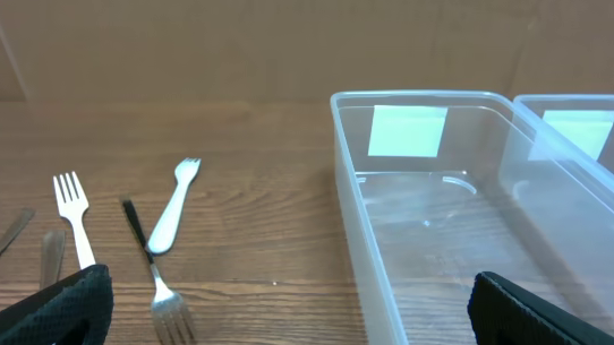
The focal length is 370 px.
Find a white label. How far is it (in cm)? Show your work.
Pixel: (408, 129)
Endpoints: (371, 131), (443, 131)
Apparent size = 443 - 371 = 72 px
True size ≈ 8.2 cm
Depth = focal length × true size / apparent size = 370 × 8.2 / 72 = 42.1 cm
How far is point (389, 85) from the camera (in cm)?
60.7
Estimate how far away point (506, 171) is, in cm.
38.2
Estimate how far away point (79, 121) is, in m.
0.542
